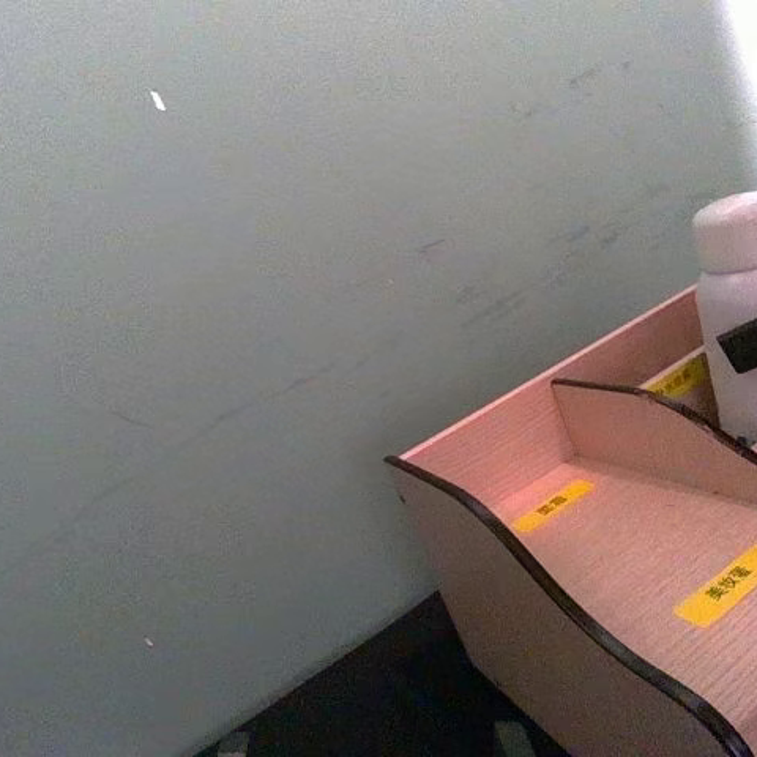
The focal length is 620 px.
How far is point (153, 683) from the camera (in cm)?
40.1
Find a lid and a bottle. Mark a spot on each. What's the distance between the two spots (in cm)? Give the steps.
Lid: at (740, 229), depth: about 28.2 cm
Bottle: at (754, 276), depth: about 28.5 cm
Gap in the image plane: about 2.3 cm
Depth gap = 28.5 - 28.2 = 0.3 cm
Distance = sqrt(gap in the image plane^2 + depth gap^2) = sqrt(2.3^2 + 0.3^2) = 2.3 cm
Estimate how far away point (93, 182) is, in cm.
33.3
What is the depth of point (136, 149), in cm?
33.6
